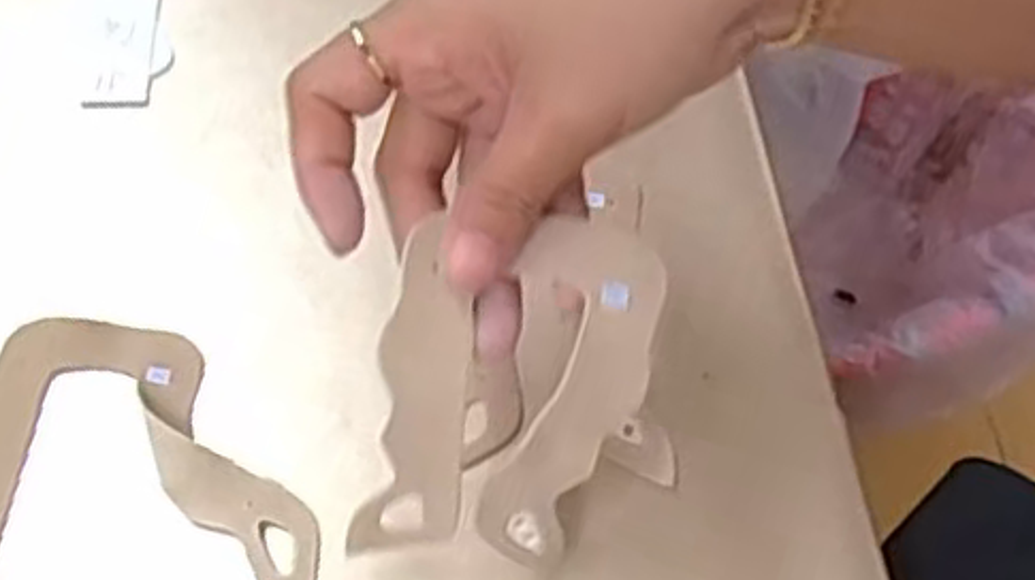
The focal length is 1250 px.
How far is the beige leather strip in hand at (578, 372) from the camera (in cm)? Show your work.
Endpoints: (546, 221), (544, 562)
Actual size ~ 9.6 cm
Apparent size = sqrt((546 - 544)**2 + (562 - 221)**2) = 341 px
Depth = focal length * actual size / apparent size = 1250 * 9.6 / 341 = 35.2 cm
